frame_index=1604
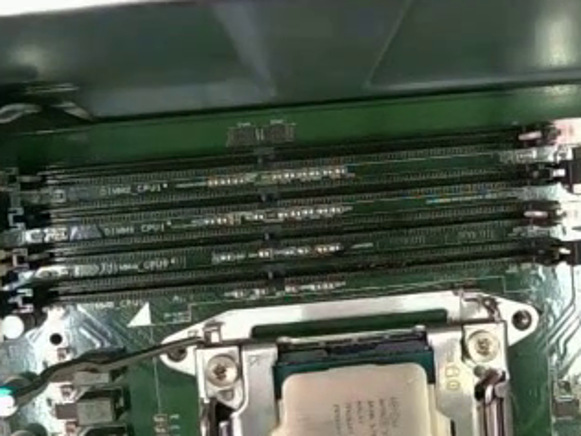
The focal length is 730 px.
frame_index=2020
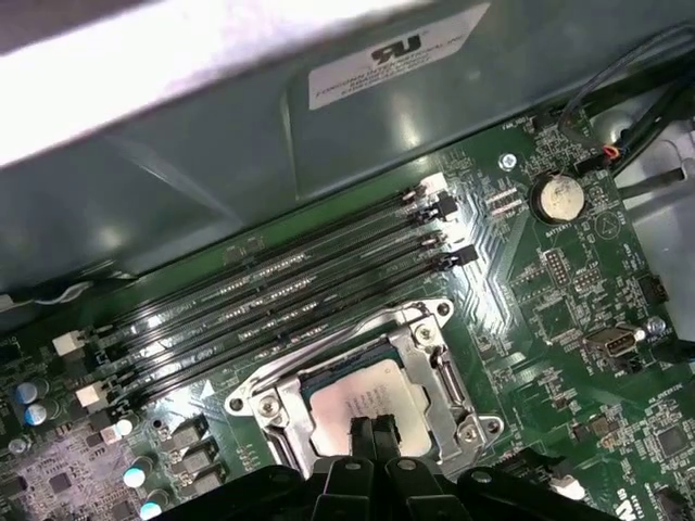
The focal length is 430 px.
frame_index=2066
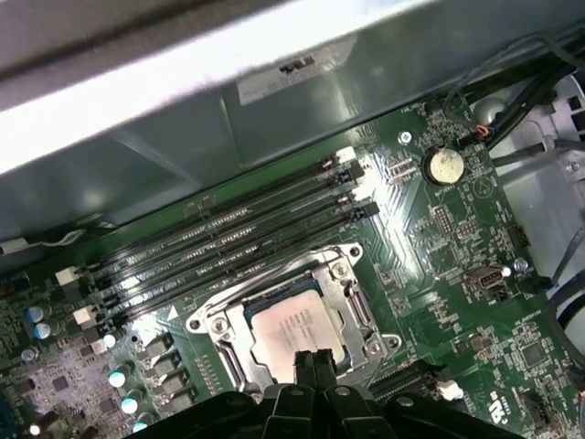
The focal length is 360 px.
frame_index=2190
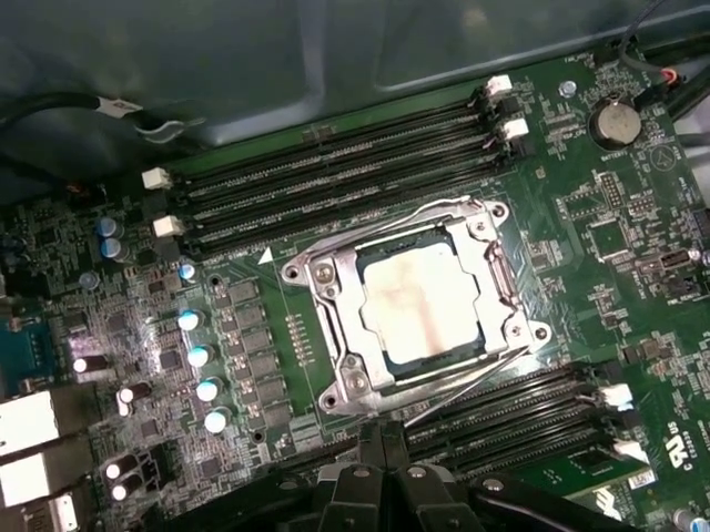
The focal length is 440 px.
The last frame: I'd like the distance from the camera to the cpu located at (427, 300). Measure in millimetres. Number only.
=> 180
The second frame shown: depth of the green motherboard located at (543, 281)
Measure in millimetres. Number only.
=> 188
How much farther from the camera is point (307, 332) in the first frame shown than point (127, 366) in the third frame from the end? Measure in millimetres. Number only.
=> 29
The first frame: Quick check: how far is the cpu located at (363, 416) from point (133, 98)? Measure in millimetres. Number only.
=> 99
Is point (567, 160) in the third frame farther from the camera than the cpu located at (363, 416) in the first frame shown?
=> Yes
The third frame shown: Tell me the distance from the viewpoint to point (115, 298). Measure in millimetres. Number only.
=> 184
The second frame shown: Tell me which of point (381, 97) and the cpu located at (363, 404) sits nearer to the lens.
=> point (381, 97)
